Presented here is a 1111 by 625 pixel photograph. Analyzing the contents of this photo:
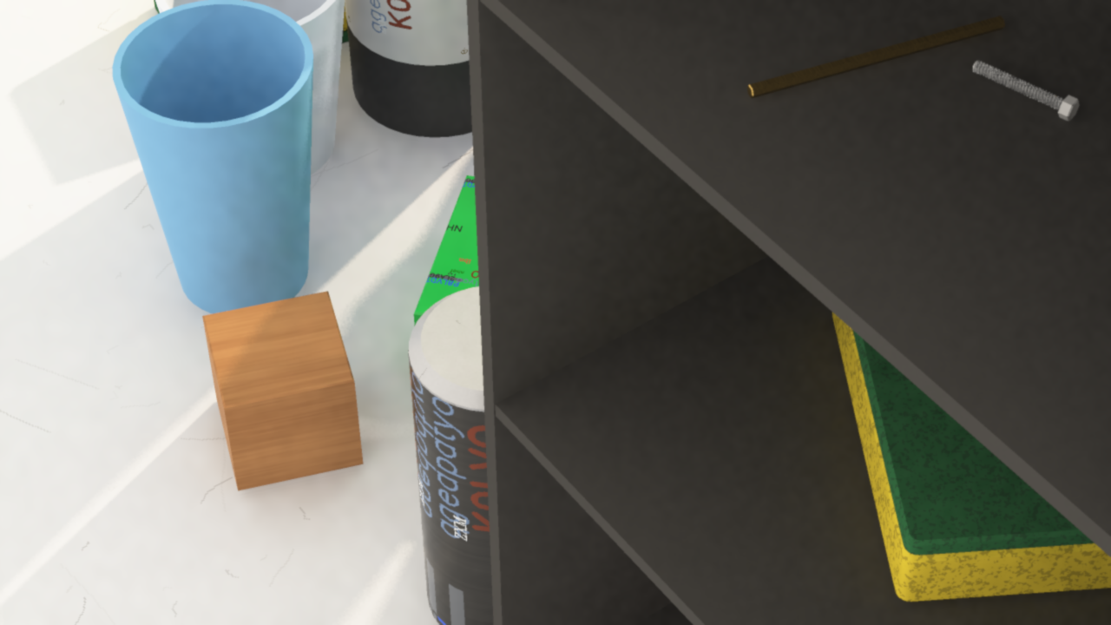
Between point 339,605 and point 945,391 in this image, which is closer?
point 945,391

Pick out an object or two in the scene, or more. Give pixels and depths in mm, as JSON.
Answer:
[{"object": "cup", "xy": [226, 167], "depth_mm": 820}]

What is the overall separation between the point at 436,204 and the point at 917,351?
49.7 centimetres

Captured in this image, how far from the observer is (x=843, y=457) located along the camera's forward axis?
0.633m

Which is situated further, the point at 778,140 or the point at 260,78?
the point at 260,78

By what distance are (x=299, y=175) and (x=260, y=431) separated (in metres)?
0.104

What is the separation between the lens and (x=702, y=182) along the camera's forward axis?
0.491 metres

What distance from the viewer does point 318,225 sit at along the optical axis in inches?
36.44

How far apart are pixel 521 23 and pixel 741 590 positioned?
17.0 cm

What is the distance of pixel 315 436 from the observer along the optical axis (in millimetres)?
818

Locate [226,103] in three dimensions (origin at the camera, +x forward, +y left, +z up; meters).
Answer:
(0.881, 0.129, 0.082)

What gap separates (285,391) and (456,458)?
0.385 feet

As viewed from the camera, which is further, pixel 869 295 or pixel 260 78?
pixel 260 78

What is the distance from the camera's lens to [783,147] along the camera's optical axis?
0.498 metres

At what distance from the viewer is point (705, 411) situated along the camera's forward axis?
2.118ft

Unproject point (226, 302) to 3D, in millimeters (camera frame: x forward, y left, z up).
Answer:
(882, 129, 4)

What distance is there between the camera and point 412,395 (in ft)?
2.318

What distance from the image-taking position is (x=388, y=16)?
3.019 feet
